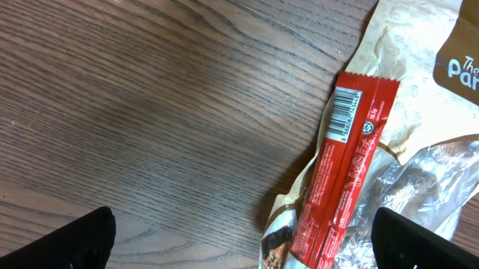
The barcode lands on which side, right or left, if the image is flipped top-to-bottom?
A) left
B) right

B) right

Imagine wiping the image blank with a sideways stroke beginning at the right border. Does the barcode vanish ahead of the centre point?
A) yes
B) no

A) yes

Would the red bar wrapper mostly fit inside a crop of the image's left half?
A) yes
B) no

B) no

